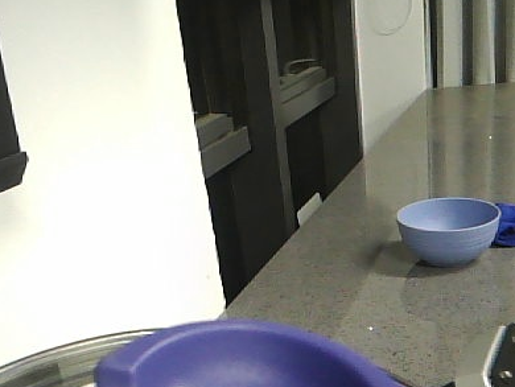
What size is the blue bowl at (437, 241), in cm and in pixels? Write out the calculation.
True span ≈ 12.7 cm
Edges: (400, 231), (495, 231)
Span in the image = 495 − 400 = 95 px
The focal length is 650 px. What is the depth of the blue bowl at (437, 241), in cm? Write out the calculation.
Depth = focal length × true span / span in the image = 650 × 12.7 / 95 = 86.9 cm
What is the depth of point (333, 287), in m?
0.927
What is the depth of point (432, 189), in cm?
127.3
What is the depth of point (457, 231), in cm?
87.3
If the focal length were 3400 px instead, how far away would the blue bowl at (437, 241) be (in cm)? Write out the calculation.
Depth = focal length × true span / span in the image = 3400 × 12.7 / 95 = 454.5 cm
